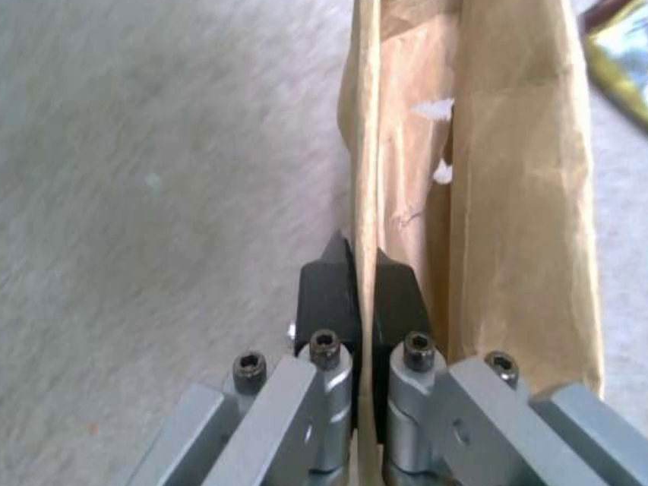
pixel <617, 128> camera range (inches)	12.7
distance camera to pixel <621, 84> (inches)	13.3
pixel <643, 191> depth value (inches)	12.4
pixel <622, 87> depth (from camera) (inches)	13.2
distance from camera to pixel <602, 49> (inches)	13.3
d(pixel <622, 87>, pixel <597, 11>) (inches)	2.2
pixel <606, 139> range from camera (inches)	12.4
depth of pixel <597, 11> (inches)	13.4
